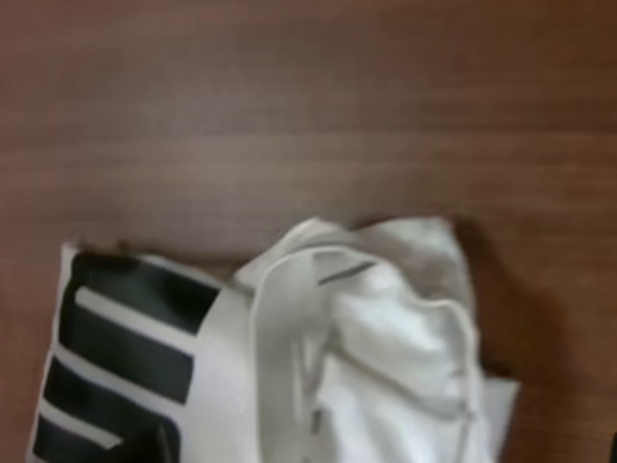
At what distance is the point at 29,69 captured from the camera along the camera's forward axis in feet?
1.219

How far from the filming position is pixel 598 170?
0.221 metres

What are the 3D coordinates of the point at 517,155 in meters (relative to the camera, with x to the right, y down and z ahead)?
(0.083, -0.030, 0.236)

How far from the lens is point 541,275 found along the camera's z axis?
0.764 ft

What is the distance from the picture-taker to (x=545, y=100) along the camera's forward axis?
0.230 m

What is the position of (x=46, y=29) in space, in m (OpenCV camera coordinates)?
(-0.141, -0.111, 0.364)

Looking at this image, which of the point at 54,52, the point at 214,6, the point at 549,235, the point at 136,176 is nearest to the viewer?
the point at 549,235

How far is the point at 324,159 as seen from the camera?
27.9cm

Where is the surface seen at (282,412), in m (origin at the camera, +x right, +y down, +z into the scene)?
(-0.009, 0.070, 0.244)

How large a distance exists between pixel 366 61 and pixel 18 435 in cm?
29.6

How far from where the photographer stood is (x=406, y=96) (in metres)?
0.259

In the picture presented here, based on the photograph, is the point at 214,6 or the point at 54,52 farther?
the point at 54,52

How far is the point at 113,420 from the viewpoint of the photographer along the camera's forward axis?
27.9 centimetres

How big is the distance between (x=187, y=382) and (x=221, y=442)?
28 mm

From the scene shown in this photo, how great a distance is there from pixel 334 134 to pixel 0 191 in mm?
218

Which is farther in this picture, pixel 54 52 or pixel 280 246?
pixel 54 52

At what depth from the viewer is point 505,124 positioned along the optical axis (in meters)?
0.238

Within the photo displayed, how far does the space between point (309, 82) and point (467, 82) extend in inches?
2.90

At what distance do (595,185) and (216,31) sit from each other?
191 millimetres

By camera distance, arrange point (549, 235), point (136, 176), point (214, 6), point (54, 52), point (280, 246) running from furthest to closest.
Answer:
point (54, 52) → point (136, 176) → point (214, 6) → point (280, 246) → point (549, 235)

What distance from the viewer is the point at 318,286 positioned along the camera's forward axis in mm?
247

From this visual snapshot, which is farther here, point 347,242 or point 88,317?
point 88,317

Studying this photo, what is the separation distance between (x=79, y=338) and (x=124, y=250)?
62 mm
